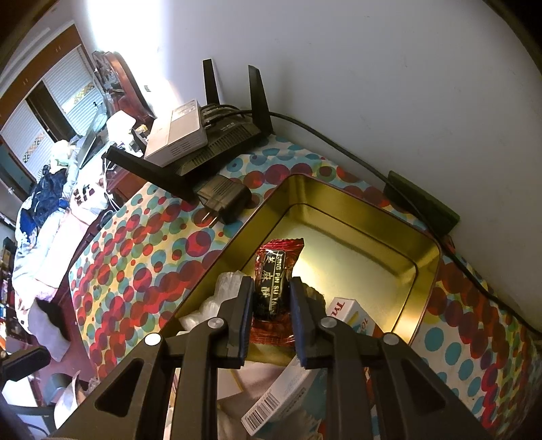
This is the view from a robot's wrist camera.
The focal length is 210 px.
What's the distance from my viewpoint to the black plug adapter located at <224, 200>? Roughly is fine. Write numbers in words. twenty-two centimetres
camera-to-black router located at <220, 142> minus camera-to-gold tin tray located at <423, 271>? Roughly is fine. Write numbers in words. twelve centimetres
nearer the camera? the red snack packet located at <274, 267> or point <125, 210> the red snack packet located at <274, 267>
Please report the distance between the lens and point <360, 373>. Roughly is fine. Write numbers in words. five centimetres
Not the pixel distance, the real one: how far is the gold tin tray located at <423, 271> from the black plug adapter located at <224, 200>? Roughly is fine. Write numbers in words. twenty-one centimetres
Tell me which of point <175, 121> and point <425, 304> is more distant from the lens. point <175, 121>
